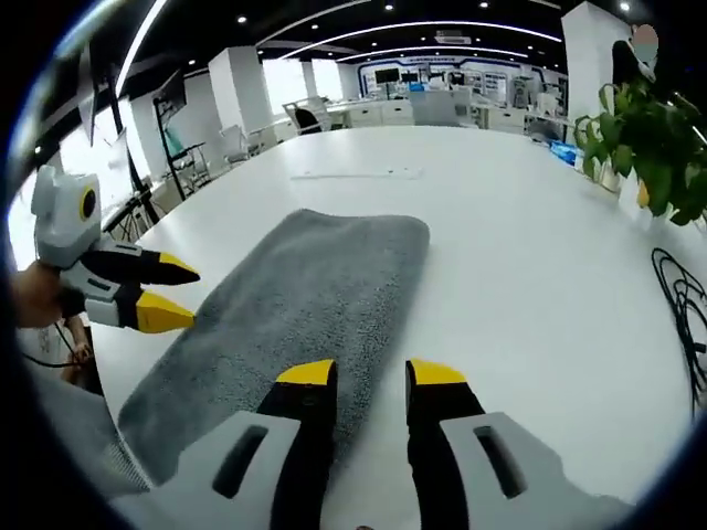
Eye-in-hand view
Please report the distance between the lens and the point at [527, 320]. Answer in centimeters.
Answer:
The camera is 16 centimeters from the point at [527, 320].
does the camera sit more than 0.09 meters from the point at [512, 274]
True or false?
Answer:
True.
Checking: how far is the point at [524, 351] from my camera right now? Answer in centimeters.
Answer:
Roughly 14 centimeters.
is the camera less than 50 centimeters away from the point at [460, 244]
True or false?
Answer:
True.
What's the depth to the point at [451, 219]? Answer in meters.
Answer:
Approximately 0.28 meters.
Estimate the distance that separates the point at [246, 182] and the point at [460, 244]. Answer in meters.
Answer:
approx 0.57 meters
